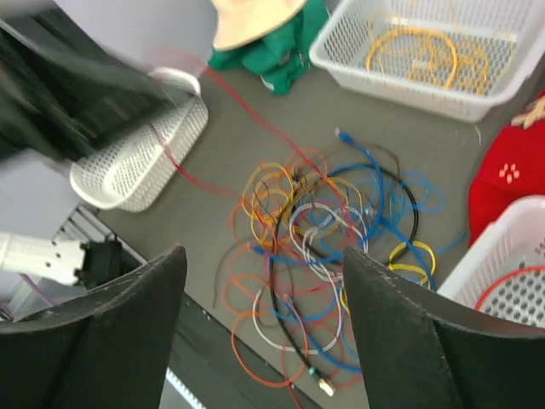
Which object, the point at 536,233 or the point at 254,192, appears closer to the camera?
the point at 536,233

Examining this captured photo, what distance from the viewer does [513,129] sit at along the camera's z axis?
46.8cm

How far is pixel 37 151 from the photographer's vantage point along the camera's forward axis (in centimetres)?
20.9

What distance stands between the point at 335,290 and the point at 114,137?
415mm

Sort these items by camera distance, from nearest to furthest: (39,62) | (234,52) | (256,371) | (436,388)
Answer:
(436,388) < (39,62) < (256,371) < (234,52)

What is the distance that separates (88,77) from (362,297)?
0.21 m

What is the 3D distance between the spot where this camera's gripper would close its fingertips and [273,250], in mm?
457

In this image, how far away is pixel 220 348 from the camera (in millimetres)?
566

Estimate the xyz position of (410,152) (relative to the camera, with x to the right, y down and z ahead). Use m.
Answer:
(0.242, -0.095, 0.582)

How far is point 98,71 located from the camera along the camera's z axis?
204mm

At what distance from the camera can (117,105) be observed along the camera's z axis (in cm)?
21.5

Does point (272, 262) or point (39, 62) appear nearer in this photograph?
point (39, 62)

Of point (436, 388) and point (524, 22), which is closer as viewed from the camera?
point (436, 388)

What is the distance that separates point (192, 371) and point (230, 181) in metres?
0.36

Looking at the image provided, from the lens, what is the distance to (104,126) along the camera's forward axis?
0.738 ft

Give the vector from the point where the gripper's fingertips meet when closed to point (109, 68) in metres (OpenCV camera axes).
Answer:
(-0.095, -0.104, 0.051)

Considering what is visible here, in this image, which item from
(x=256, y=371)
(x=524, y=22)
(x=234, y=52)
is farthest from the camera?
(x=234, y=52)

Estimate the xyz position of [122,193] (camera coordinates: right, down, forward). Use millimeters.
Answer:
(-364, -33, 805)

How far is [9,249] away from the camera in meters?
0.49

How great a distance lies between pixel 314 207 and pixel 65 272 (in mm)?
427

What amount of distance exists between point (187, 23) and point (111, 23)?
0.21 metres

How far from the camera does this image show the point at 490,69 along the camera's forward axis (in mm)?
585

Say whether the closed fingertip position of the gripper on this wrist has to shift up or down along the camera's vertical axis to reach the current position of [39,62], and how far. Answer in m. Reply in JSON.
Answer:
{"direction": "up", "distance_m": 0.108}

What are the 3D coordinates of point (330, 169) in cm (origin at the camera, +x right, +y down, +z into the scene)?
(10.9, -7.0, 62.6)

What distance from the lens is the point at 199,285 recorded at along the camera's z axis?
63.2cm

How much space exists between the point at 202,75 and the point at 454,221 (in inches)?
27.48

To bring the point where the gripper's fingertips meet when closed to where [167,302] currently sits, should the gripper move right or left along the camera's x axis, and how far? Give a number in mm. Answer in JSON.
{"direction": "left", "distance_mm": 34}
